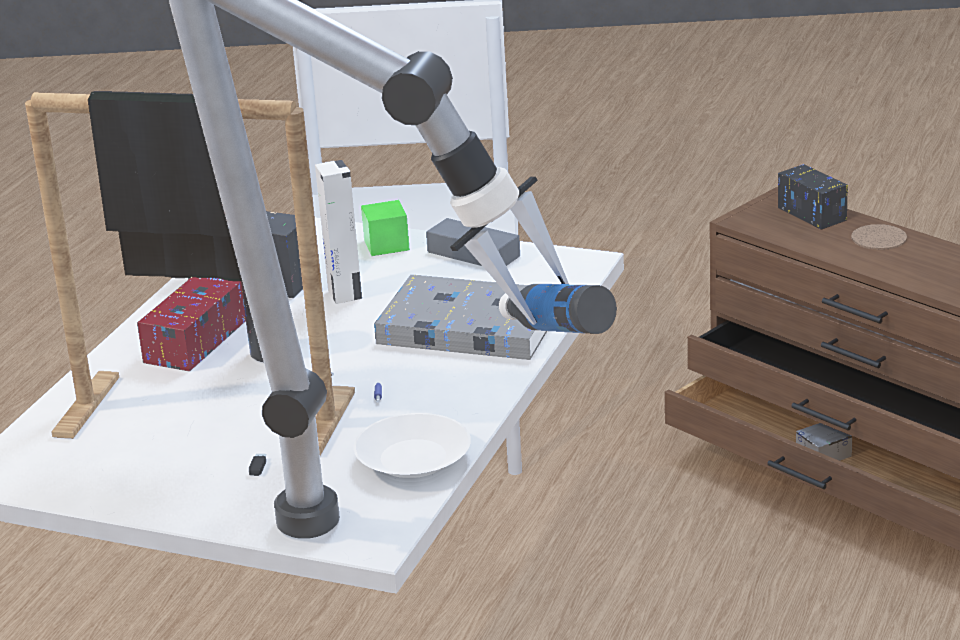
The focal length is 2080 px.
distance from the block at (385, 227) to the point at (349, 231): 0.16 m.
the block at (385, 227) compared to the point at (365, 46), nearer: The point at (365, 46).
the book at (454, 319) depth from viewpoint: 2.84 m.
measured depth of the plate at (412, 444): 2.61 m.
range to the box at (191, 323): 2.80 m.
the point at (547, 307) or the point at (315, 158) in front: The point at (547, 307).
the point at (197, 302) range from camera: 2.86 m.
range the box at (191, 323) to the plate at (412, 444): 0.39 m.
